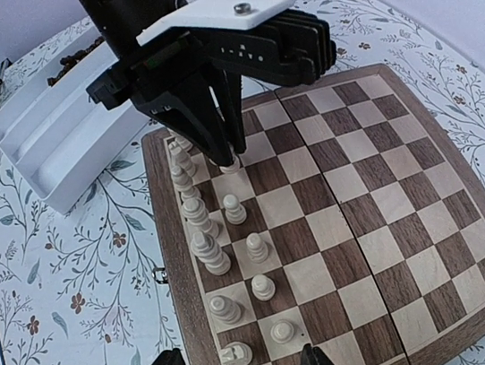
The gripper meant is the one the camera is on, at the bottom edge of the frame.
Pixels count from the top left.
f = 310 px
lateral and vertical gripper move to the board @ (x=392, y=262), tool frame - 4.5 inches right; 1.4 inches down
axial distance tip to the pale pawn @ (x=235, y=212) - 5.6 inches
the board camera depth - 7.9 inches
